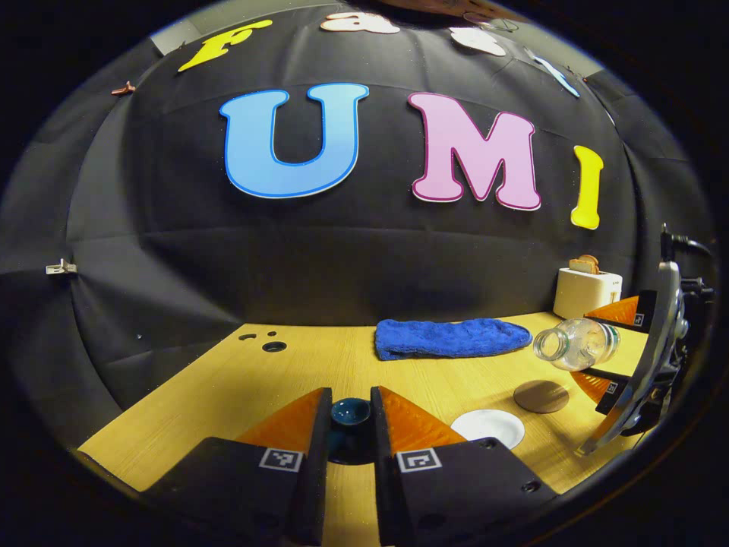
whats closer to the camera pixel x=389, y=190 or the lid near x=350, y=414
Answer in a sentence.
The lid near x=350, y=414 is the nearer one.

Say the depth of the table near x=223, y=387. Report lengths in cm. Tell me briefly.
27.5 cm, roughly.

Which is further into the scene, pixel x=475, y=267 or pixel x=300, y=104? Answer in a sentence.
I'd go with pixel x=475, y=267.

